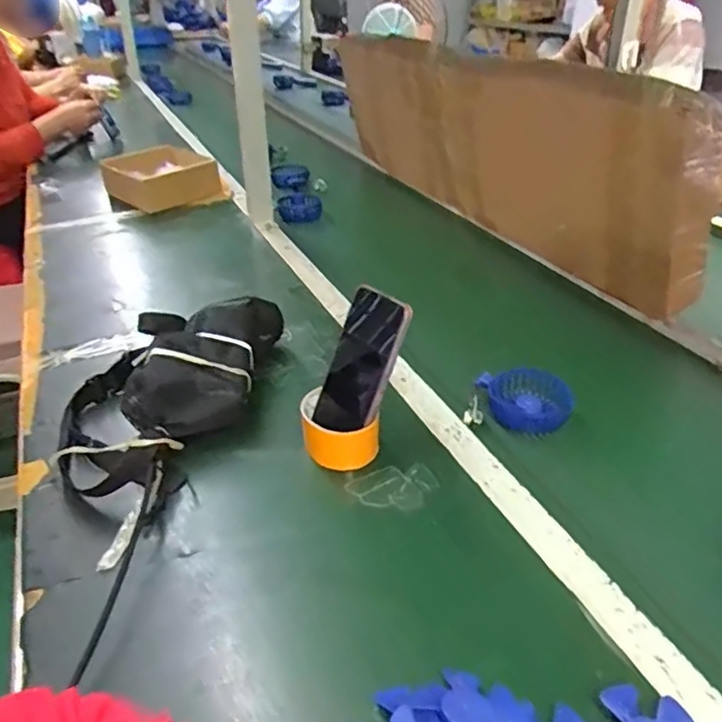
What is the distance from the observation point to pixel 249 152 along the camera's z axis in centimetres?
101.0

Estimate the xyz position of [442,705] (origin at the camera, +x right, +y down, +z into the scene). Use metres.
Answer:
(0.051, 0.218, 0.398)

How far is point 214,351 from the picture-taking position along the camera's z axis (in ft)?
2.266

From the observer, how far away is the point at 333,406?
64.9cm

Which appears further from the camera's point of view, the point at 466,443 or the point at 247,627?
the point at 466,443

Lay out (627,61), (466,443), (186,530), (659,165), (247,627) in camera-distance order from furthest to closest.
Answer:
(627,61), (659,165), (466,443), (186,530), (247,627)

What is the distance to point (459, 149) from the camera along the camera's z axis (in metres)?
1.178

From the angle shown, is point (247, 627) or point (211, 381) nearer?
point (247, 627)

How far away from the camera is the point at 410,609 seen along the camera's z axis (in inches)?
20.33

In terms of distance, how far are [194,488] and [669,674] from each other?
41.7cm

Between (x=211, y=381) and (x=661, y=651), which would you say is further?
(x=211, y=381)

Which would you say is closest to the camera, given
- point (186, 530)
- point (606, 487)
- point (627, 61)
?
point (186, 530)

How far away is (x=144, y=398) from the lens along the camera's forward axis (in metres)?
0.622

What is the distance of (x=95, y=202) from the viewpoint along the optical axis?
125.5 cm

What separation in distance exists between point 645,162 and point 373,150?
0.887 meters

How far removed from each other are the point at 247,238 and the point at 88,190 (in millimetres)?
392

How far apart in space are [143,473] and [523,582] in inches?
13.56

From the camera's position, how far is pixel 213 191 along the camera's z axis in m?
1.270

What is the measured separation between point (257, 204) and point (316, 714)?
0.869m

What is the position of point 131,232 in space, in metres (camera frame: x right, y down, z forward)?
(-0.433, -0.242, 1.183)

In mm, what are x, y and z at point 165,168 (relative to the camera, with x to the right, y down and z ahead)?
(-403, -397, 1296)

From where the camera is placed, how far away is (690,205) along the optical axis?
73.5 cm

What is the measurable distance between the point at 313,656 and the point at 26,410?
429 millimetres
